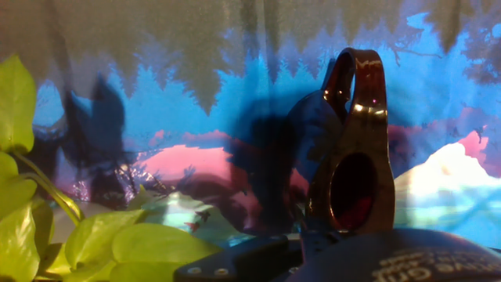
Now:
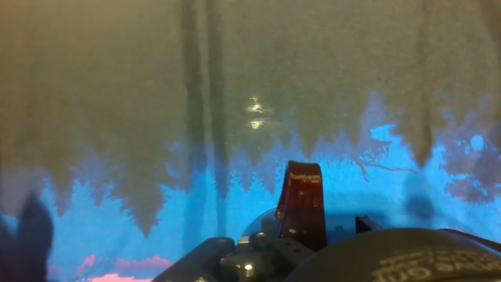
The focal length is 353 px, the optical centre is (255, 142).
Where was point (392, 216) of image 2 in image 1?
[417, 96]
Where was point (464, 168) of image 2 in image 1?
[482, 53]
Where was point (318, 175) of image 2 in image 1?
[379, 61]
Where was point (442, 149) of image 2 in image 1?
[466, 36]
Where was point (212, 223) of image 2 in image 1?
[264, 103]
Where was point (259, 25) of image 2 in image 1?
out of view
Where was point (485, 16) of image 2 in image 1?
out of view
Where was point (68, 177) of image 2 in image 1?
[132, 62]
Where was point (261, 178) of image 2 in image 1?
[307, 63]
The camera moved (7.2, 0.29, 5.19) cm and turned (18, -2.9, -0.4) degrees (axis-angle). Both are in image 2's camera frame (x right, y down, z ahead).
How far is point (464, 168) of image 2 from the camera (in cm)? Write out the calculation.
Same point in image 1: (482, 53)
Lens distortion: small
With the camera's turn undone = (482, 53) rotated by (-18, 2.9, 0.4) degrees = (501, 166)
Shift in x = 501 - 464 = 37 px
Pixels from centre = 501 - 255 = 246 px
Depth = (focal length * move right - pixels from centre * move ahead) / shift = (353 * 7.2 - 246 * 5.19) / 37 = (2541.6 - 1276.74) / 37 = 1264.86 / 37 = 34.2 cm
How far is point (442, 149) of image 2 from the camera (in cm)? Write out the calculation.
Same point in image 1: (466, 36)
Lens distortion: small
With the camera's turn undone = (466, 36) rotated by (-18, 2.9, 0.4) degrees = (482, 150)
Shift in x = 482 - 442 = 40 px
Pixels from centre = 482 - 255 = 227 px
Depth = (focal length * move right - pixels from centre * move ahead) / shift = (353 * 7.2 - 227 * 5.19) / 40 = (2541.6 - 1178.13) / 40 = 1363.47 / 40 = 34.1 cm
